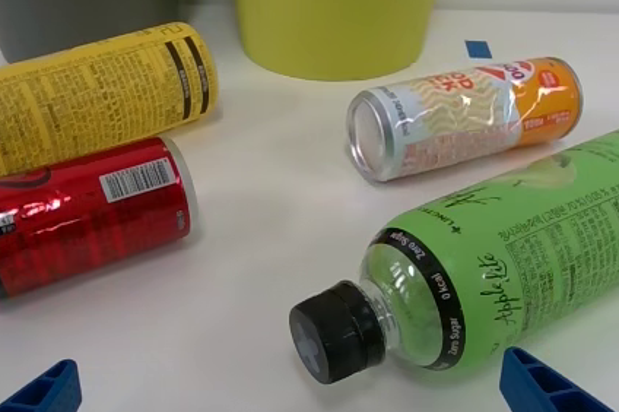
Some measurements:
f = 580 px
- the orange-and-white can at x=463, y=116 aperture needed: 5.1 centimeters
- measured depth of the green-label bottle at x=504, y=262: 19.9 centimeters
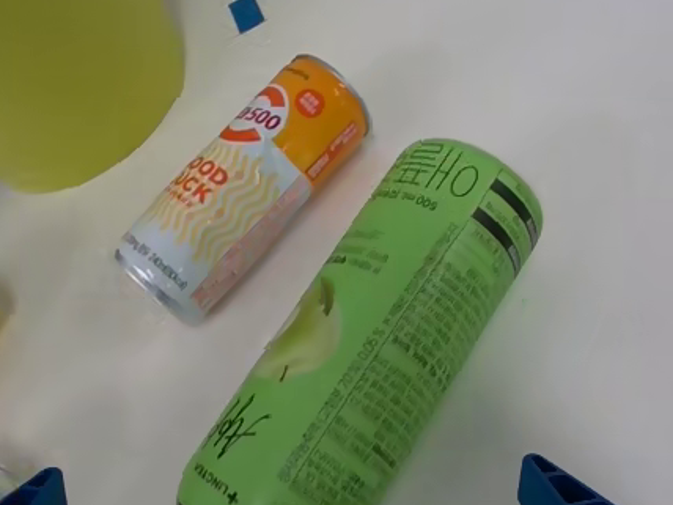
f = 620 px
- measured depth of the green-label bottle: 19.9 centimeters
